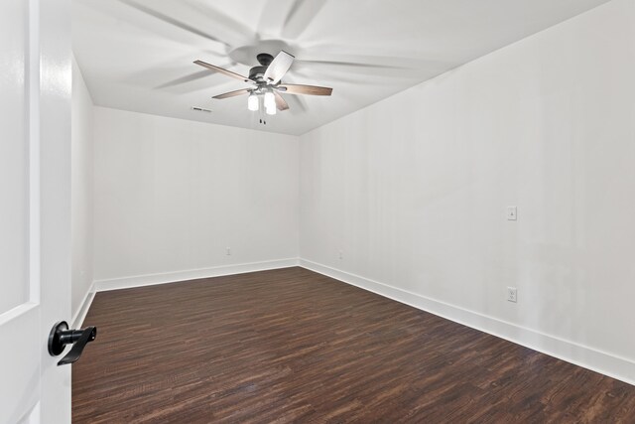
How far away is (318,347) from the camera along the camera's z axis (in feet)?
8.11

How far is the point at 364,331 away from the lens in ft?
9.15

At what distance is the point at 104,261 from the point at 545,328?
5.17m

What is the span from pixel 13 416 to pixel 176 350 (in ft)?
7.24

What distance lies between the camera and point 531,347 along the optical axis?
8.07ft

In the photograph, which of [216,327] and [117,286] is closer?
[216,327]

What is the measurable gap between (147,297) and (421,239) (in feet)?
11.5

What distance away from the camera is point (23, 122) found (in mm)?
538

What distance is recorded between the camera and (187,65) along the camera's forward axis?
291 centimetres

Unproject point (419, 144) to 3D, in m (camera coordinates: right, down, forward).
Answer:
(1.19, -0.79, 3.45)

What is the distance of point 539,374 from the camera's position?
2074 millimetres

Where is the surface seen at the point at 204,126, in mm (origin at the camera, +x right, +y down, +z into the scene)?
(-1856, -1407, 4852)

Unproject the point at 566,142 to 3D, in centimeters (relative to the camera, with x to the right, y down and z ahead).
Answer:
(194, -54, 229)

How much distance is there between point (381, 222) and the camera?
3.99 m

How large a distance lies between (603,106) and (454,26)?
48.0 inches

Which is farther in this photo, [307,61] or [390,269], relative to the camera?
[390,269]

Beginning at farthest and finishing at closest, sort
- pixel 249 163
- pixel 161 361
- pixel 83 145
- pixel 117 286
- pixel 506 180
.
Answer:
pixel 249 163
pixel 117 286
pixel 83 145
pixel 506 180
pixel 161 361

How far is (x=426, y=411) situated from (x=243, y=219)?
417 cm

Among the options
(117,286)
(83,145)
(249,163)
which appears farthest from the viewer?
(249,163)

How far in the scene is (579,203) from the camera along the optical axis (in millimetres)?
2229

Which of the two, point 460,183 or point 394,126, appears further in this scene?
point 394,126

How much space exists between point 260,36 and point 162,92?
186cm

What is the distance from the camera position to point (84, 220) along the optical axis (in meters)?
3.34
